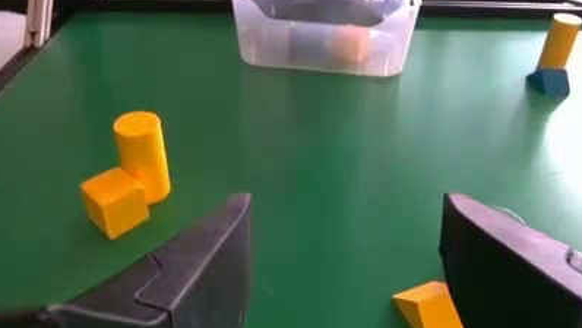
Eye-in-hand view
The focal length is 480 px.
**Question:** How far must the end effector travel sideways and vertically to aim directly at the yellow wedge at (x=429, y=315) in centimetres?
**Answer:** Roughly 5 cm right and 13 cm down.

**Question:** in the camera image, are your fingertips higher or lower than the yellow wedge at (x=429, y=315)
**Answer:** The fingertips are higher in the camera image.

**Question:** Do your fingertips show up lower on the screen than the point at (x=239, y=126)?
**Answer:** Yes.

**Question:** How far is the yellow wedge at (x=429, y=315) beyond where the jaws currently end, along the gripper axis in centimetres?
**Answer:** I'd say 11 cm.

